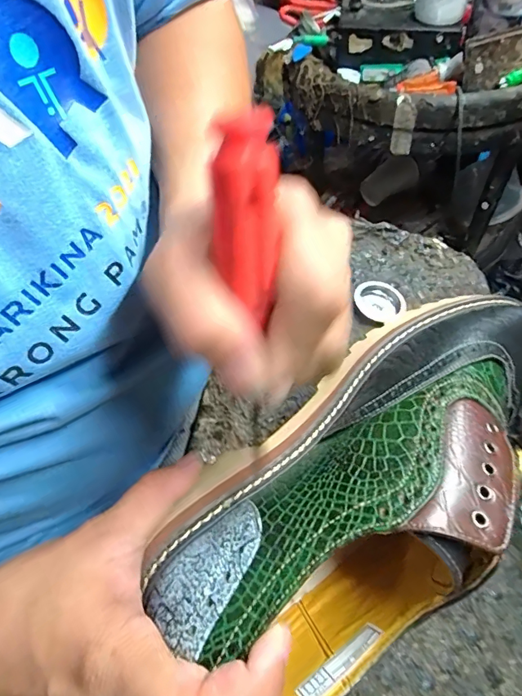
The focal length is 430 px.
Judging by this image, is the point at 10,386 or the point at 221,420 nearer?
the point at 10,386

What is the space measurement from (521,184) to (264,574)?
0.802 metres

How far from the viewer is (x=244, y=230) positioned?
0.142 meters

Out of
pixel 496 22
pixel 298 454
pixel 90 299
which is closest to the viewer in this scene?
pixel 90 299

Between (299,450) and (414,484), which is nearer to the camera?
(414,484)

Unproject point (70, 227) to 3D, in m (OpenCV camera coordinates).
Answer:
(-0.079, -0.050, 0.183)

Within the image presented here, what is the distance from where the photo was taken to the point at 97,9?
0.595 feet

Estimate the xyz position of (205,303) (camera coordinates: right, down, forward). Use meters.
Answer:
(-0.019, -0.015, 0.152)

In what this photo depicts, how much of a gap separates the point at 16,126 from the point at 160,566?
0.610 feet

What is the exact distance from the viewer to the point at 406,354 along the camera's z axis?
9.54 inches

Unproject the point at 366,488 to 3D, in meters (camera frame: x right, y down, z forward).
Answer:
(0.044, 0.059, 0.175)

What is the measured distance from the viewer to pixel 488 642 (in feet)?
0.845

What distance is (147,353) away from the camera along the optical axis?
0.773 feet

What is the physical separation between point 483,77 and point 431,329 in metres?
0.445

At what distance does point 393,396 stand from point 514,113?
1.608ft

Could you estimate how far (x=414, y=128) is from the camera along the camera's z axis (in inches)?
21.49

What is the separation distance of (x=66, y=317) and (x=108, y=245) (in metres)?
0.037

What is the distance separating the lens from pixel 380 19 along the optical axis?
0.566m

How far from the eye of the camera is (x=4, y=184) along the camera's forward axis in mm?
163

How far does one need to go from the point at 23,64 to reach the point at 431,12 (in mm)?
571

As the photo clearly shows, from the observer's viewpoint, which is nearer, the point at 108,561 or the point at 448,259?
the point at 108,561

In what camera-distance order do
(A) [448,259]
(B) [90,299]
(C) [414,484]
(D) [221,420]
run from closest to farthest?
(C) [414,484]
(B) [90,299]
(D) [221,420]
(A) [448,259]

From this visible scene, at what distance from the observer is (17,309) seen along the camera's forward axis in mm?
180
